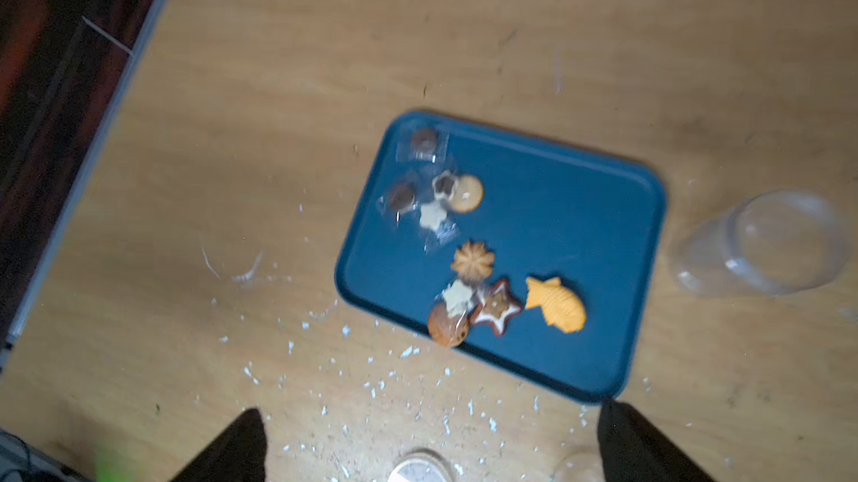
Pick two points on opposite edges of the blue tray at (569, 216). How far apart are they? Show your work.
Actual span: about 30.8 cm
Edge pixels: (358, 204), (645, 294)
Span in the image = sqrt((645 - 358)^2 + (294 - 204)^2) = 301 px
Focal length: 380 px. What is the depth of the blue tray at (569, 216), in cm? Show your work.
Depth = focal length * actual span / span in the image = 380 * 30.8 / 301 = 38.9 cm
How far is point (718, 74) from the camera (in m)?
0.391
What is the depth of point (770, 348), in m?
0.325
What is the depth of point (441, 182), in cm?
41.8
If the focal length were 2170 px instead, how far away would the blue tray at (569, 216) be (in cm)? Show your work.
Depth = focal length * actual span / span in the image = 2170 * 30.8 / 301 = 222.0 cm
